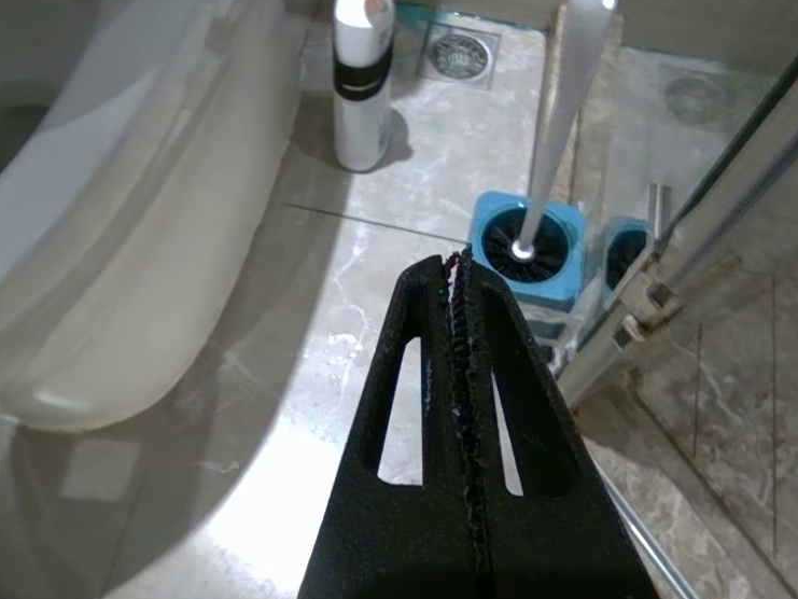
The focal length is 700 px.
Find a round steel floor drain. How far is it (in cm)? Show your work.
Location: (460, 56)
Endpoints: (431, 50), (486, 64)
Size in pixels = √((486 − 431)² + (64 − 50)²) = 57 px
Physical size ≈ 7.3 cm
Depth = focal length × physical size ÷ size in pixels = 700 × 7.3 ÷ 57 = 89.6 cm
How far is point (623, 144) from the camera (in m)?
0.800
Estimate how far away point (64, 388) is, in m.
0.574
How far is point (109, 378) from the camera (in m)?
0.601
